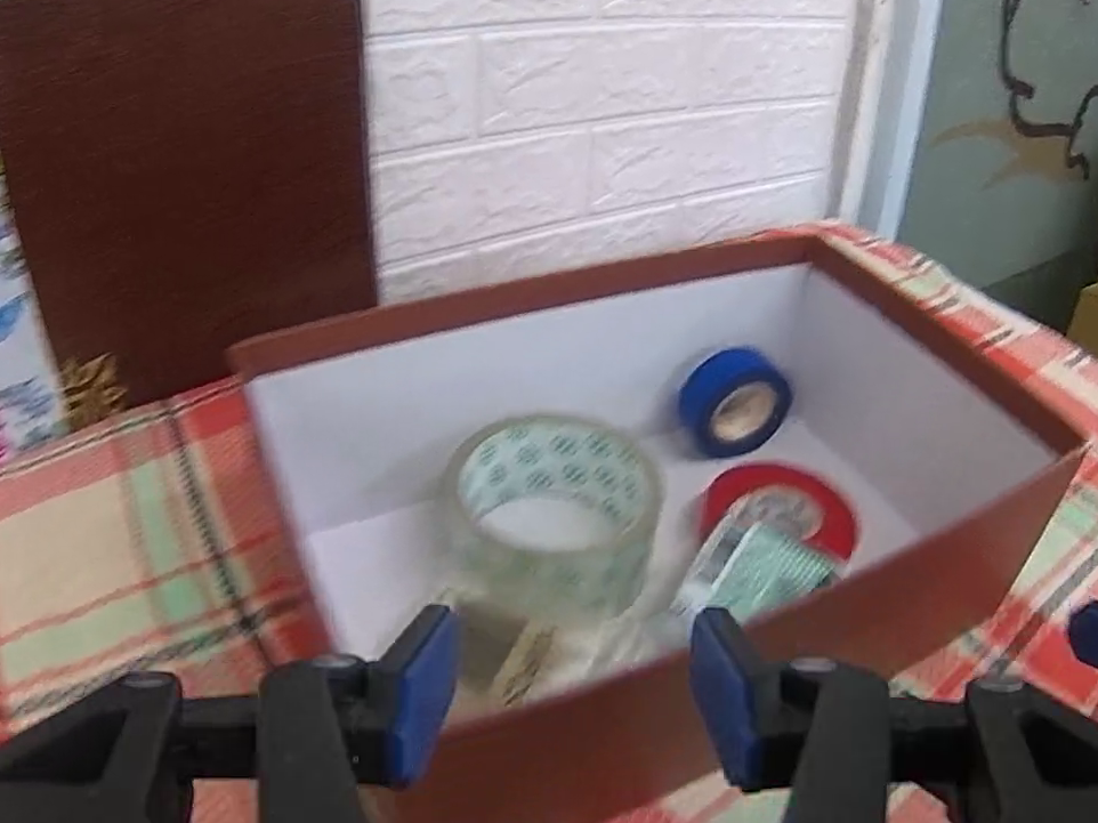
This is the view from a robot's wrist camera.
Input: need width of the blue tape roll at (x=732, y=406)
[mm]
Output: roughly 53 millimetres
